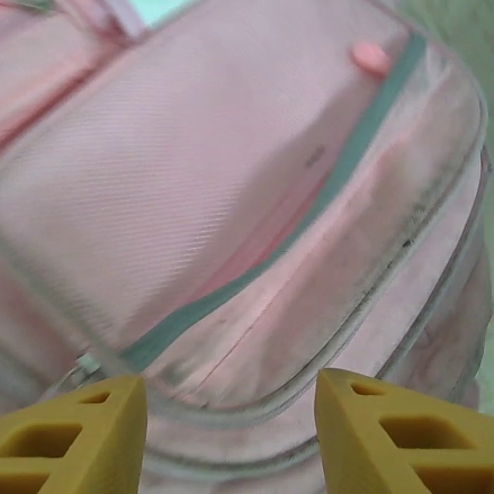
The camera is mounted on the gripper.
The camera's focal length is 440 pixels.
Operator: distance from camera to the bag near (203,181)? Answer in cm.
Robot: 19
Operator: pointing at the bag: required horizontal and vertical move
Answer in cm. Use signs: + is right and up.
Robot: -1, 1
